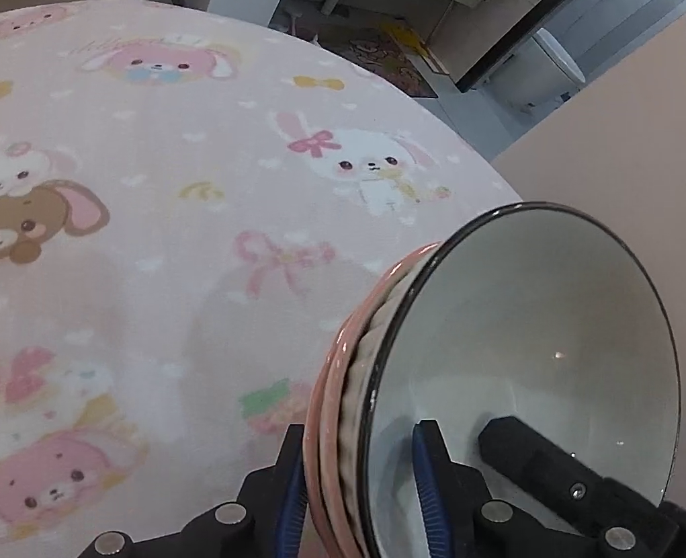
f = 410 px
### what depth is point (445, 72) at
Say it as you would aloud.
One hundred ninety centimetres

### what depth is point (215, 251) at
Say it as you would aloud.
Eighteen centimetres

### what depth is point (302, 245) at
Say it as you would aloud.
Twenty centimetres

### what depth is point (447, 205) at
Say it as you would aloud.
Twenty-seven centimetres

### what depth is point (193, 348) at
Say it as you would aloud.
Sixteen centimetres

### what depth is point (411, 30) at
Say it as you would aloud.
One hundred ninety-seven centimetres

